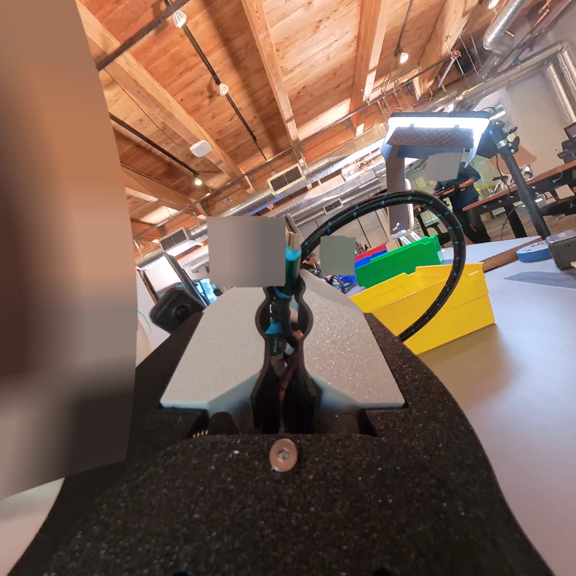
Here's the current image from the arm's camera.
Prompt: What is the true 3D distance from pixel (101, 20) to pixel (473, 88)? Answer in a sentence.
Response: That's roughly 5.07 meters.

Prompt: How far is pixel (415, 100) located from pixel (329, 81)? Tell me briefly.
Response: About 2.17 meters.

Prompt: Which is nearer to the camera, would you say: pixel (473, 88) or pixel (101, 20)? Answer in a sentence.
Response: That would be pixel (101, 20).

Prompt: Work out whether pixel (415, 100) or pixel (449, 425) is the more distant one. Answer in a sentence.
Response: Pixel (415, 100) is the more distant one.

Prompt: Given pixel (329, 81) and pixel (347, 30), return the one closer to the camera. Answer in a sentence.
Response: The nearer one is pixel (347, 30).

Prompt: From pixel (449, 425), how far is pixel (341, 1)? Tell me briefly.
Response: Best guess: 4.07 meters.

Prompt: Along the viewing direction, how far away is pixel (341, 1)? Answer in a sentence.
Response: Pixel (341, 1) sits about 2.61 meters away.

